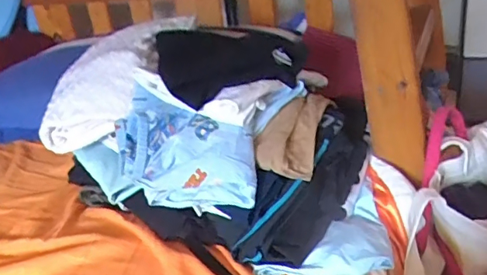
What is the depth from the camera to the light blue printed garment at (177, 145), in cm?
59.4
